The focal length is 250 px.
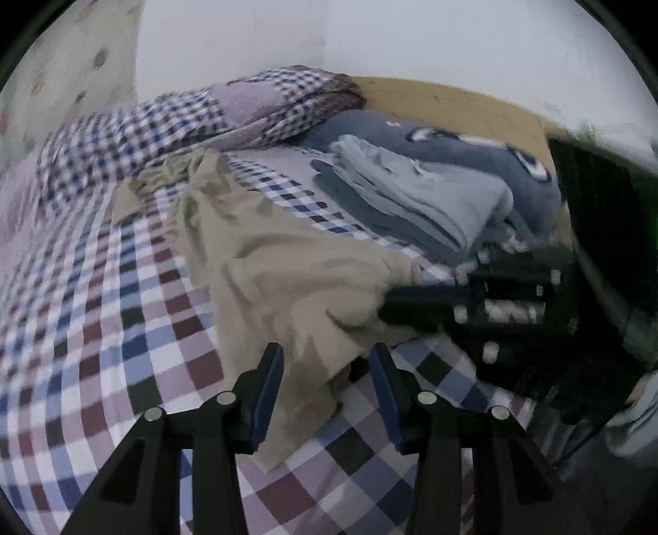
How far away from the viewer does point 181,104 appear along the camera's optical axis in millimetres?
564

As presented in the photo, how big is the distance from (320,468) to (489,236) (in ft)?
1.37

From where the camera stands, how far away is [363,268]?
0.20m

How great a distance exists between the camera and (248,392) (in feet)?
0.28

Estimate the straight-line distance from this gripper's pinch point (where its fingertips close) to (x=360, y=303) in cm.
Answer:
5.7

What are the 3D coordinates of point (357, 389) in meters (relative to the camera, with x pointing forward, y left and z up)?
(0.173, -0.025, -0.075)

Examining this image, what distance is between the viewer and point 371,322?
0.18 metres

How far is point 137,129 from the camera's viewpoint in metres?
0.48

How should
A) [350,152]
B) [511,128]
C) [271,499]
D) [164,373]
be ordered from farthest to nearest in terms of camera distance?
[511,128], [350,152], [164,373], [271,499]

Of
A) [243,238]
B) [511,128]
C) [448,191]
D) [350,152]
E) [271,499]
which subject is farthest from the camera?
[511,128]

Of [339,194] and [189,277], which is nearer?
[189,277]

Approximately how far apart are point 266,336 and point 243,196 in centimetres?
24.4

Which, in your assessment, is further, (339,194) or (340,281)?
(339,194)

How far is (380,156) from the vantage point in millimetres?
454

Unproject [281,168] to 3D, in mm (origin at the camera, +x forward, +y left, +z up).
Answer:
(600, 109, 304)

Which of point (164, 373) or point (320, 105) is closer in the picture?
point (164, 373)

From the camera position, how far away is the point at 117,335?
16.6 cm

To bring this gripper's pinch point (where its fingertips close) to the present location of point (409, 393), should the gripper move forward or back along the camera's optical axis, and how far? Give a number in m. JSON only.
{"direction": "back", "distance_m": 0.048}

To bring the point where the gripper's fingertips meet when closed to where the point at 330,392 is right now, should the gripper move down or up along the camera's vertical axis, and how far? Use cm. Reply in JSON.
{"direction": "down", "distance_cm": 3.5}

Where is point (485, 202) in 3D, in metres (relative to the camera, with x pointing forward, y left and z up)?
(0.289, -0.227, 0.118)

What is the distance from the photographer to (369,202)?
0.40 metres

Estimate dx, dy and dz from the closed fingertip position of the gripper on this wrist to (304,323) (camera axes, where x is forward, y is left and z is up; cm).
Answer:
(4.3, 1.3, 0.9)

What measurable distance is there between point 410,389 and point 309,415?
0.271 feet

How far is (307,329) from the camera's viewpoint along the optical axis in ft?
0.56

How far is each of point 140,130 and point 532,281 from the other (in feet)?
2.90

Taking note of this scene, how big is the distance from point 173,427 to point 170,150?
2.615 feet

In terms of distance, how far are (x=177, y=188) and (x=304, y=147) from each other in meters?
0.65
